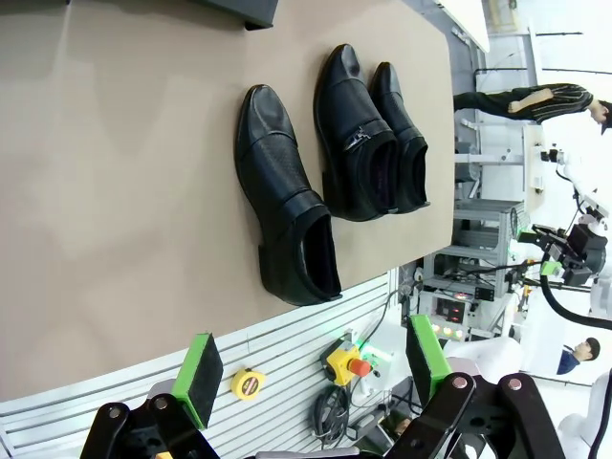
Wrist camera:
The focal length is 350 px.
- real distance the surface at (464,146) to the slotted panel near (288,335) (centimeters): 254.6
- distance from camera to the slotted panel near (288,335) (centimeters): 69.7
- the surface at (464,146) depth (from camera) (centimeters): 264.3
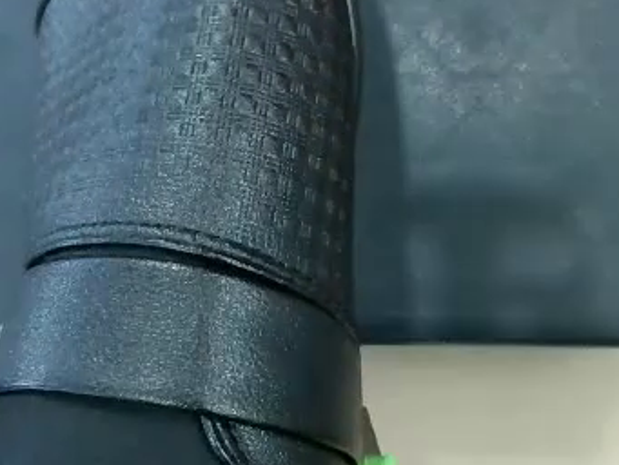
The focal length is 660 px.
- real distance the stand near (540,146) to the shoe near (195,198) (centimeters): 18.6
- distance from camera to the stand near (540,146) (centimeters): 24.7
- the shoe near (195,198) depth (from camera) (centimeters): 9.9
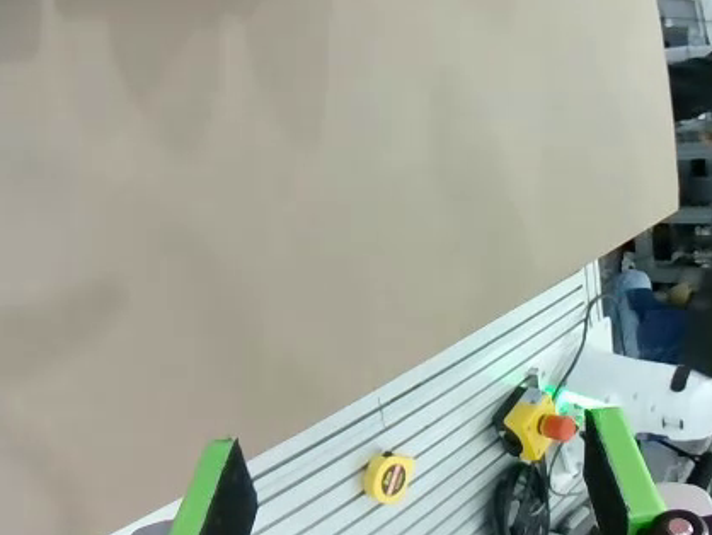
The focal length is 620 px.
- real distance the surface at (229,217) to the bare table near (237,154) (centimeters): 4.4
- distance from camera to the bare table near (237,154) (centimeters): 41.8
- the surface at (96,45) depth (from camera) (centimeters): 34.5
